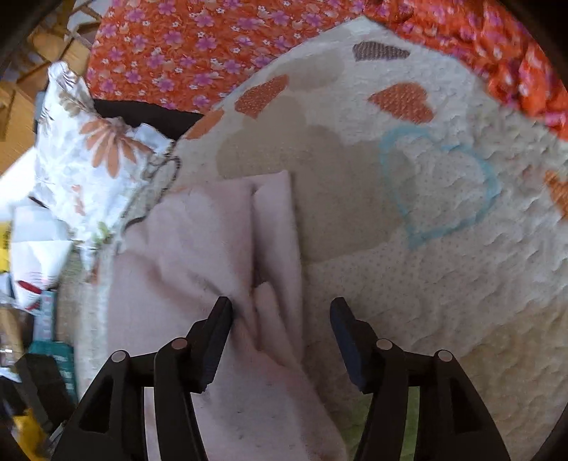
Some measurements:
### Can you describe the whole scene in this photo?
A crumpled dusty-pink cloth lies on a light quilted cover decorated with hearts, with black gripper fingers reaching in from the bottom. A red-orange floral fabric runs along the top, and a white cushion with a flower pattern sits at the upper left among some clutter.

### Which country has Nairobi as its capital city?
Nairobi is the capital of Kenya.

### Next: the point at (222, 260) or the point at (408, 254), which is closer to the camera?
The point at (408, 254)

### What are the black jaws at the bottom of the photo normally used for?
Gripping and picking up objects

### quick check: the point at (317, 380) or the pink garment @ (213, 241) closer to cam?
The point at (317, 380)

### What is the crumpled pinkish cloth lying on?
A quilted cover with heart shapes

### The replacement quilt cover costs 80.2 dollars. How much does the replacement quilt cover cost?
The replacement quilt cover costs 80.2 dollars.

